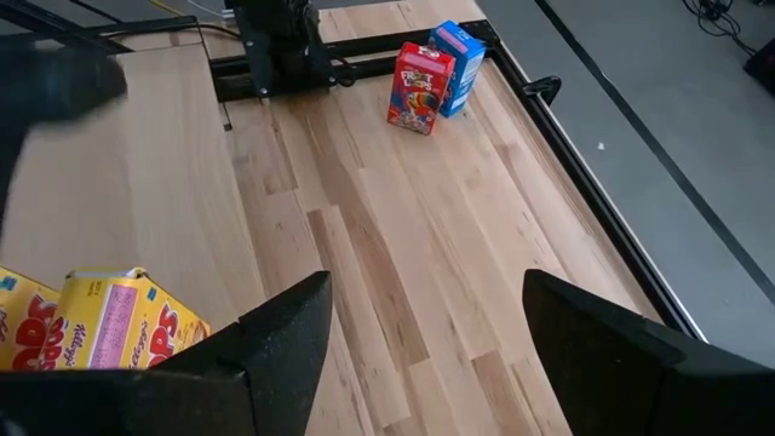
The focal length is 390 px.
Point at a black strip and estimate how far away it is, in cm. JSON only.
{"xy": [715, 222], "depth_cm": 179.3}
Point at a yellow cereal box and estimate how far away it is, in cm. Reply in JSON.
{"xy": [130, 326], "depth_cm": 19.5}
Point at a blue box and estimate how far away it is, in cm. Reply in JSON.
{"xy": [453, 41], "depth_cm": 55.1}
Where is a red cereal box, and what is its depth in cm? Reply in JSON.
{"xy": [424, 64], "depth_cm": 52.3}
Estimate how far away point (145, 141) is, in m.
0.382
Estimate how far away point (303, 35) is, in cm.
56.5
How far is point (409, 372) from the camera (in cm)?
45.6
